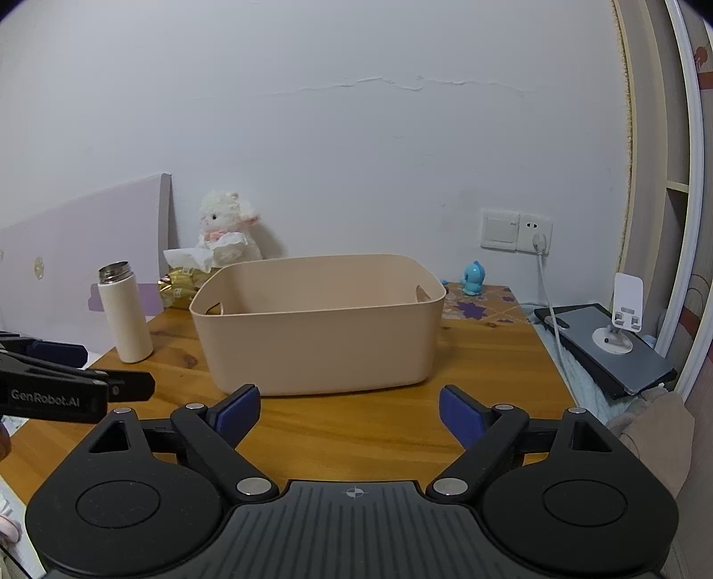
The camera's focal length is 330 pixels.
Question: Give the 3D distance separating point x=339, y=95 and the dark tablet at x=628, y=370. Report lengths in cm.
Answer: 77.7 cm

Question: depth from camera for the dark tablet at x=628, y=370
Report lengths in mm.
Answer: 442 mm

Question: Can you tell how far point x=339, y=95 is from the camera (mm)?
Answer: 588 mm

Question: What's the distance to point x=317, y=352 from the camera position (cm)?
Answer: 33.6 cm

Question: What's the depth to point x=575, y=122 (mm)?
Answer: 525 mm

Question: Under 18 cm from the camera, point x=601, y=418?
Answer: nope

